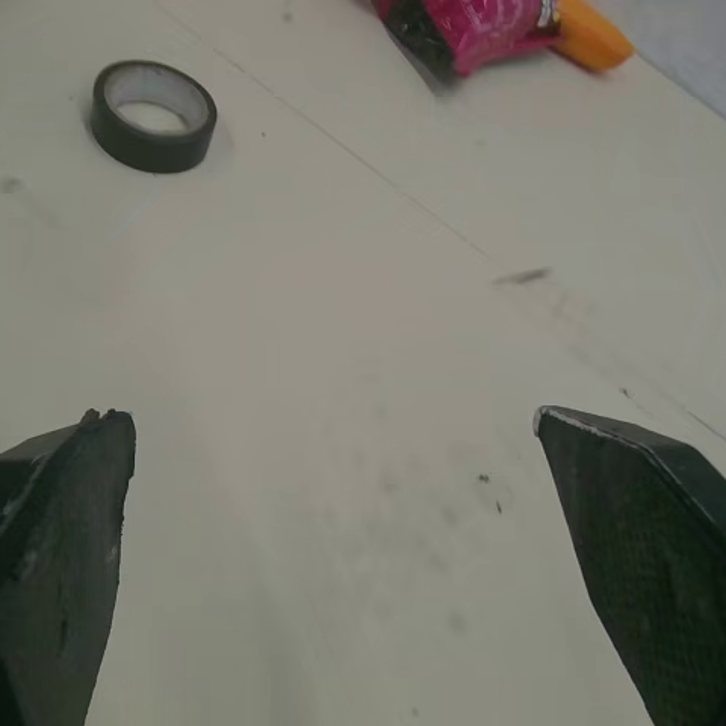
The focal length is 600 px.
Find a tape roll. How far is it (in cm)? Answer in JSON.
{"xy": [127, 82], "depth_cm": 25.6}
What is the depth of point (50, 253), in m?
0.211
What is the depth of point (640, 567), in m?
0.073
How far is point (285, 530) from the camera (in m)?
0.186
